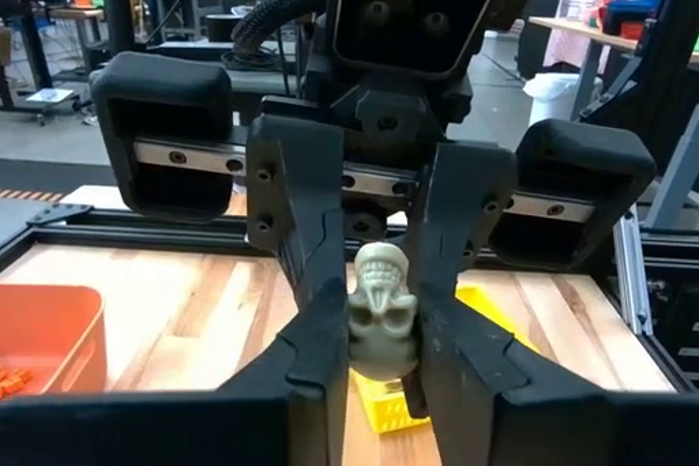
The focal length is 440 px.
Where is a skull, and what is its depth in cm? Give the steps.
Position in the image: (383, 304)
Edges: (382, 243), (382, 379)
Size in pixels = 379 − 243 = 136 px
Real size ≈ 3.2 cm
Depth = focal length × real size ÷ size in pixels = 440 × 3.2 ÷ 136 = 10.4 cm
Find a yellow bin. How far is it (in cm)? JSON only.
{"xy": [383, 399], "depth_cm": 33.5}
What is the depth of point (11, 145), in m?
3.131
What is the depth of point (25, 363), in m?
0.391
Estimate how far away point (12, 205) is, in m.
2.386
